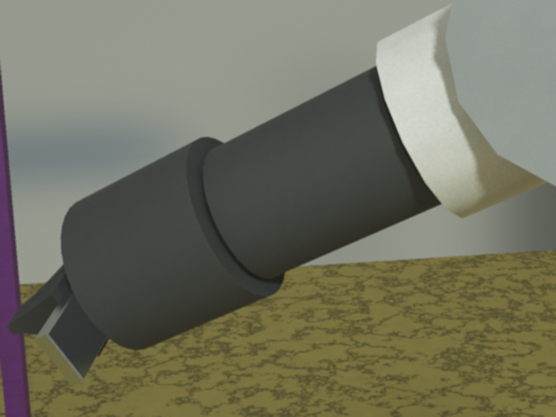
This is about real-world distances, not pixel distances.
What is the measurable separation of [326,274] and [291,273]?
0.157 metres

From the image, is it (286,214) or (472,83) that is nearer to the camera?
(472,83)

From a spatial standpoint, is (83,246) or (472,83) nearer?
(472,83)

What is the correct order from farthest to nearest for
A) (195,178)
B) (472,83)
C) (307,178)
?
1. (195,178)
2. (307,178)
3. (472,83)

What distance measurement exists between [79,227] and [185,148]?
0.047 meters

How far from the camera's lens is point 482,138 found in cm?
29.6

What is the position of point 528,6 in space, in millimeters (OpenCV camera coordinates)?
(68, -55, 273)

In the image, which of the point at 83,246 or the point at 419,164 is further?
the point at 83,246

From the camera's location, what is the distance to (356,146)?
315 millimetres

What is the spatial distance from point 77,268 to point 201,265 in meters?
0.048

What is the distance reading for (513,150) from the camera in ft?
0.928

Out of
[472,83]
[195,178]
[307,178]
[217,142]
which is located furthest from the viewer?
[217,142]

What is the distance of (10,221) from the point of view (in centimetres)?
255.9

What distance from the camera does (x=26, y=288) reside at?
4298mm

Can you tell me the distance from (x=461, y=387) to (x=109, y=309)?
2773 mm

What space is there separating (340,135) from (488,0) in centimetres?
6.4

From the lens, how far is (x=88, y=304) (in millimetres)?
354

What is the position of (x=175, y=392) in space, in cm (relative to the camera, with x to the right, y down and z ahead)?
(-30.8, 55.5, 305.3)

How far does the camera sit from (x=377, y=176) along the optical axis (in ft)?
1.034

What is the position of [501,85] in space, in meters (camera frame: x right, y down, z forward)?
(0.062, -0.034, 0.281)

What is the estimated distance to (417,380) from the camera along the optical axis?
308.1 cm

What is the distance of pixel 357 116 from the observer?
31.6 cm

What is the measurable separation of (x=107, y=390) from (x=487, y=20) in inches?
115.38
